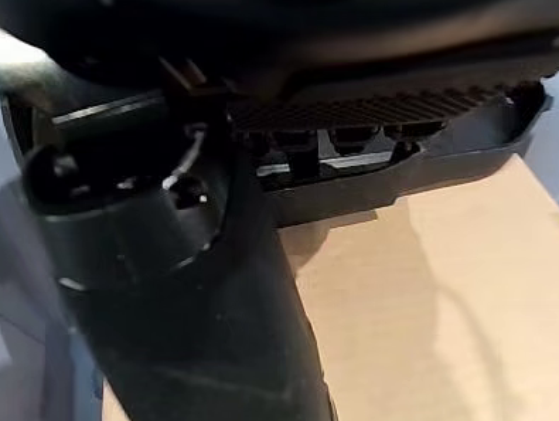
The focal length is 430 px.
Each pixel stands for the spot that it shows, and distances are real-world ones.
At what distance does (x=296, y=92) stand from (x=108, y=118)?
2.5 centimetres

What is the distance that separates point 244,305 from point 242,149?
0.080 feet

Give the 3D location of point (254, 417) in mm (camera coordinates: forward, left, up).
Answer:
(74, 4, -36)

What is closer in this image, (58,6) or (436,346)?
(58,6)

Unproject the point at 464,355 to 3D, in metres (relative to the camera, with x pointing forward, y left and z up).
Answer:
(0.152, -0.069, -0.054)

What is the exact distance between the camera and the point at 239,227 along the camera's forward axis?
66 millimetres

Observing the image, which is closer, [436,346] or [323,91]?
[323,91]

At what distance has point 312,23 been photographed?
0.157ft

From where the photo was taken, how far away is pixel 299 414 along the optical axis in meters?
0.077

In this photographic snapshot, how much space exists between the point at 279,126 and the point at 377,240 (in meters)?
0.122

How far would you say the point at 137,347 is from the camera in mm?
67

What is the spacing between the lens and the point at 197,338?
0.067 m

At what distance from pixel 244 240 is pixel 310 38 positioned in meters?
0.031

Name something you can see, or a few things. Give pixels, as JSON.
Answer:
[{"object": "flat cardboard box", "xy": [487, 349]}]

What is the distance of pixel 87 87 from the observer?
0.060m

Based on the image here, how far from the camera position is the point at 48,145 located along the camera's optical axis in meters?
0.062

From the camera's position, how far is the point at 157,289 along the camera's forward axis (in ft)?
0.209

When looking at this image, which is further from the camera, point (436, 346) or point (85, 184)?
point (436, 346)
